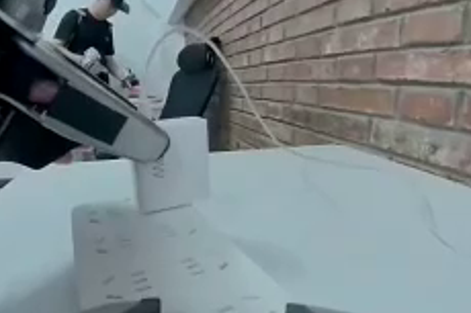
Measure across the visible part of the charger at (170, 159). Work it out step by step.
Real size ≈ 6.5 cm
Edge pixels: (170, 119), (170, 207)
Size in the image = 207 − 119 = 88 px
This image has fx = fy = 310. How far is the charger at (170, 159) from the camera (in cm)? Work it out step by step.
Distance = focal length × real size ÷ size in the image = 310 × 6.5 ÷ 88 = 22.9 cm
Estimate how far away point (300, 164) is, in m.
0.481
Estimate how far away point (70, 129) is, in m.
0.159
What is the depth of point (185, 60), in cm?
157.6
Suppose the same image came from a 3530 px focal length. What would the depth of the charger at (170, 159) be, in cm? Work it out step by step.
Distance = focal length × real size ÷ size in the image = 3530 × 6.5 ÷ 88 = 260.7 cm
